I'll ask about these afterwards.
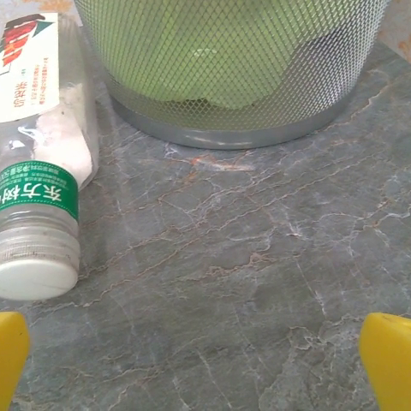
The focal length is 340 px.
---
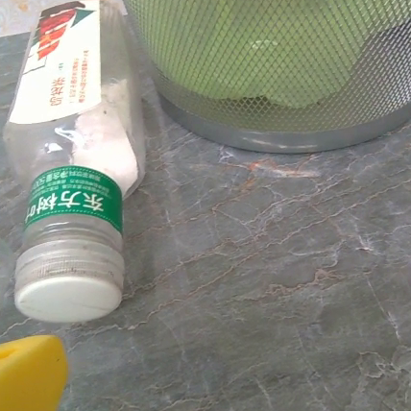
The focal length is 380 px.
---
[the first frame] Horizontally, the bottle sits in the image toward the left.
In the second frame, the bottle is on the left.
